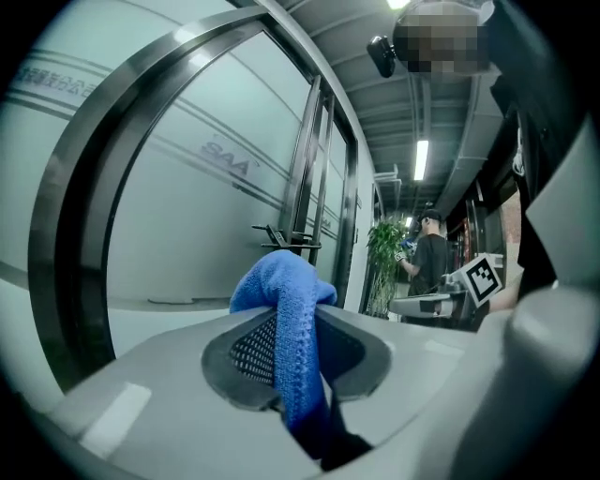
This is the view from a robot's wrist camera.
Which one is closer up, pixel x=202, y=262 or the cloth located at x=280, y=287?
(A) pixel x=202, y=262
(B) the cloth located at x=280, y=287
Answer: (B) the cloth located at x=280, y=287
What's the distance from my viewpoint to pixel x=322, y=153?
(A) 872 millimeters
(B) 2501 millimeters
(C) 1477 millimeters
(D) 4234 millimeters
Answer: (A) 872 millimeters
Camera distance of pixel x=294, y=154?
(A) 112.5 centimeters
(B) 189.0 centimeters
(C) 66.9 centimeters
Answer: (C) 66.9 centimeters
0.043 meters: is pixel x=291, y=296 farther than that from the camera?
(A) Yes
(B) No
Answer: (A) Yes
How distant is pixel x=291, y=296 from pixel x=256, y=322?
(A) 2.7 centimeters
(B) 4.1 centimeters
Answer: (A) 2.7 centimeters
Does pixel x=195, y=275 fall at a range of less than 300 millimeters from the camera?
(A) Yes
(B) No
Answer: (B) No
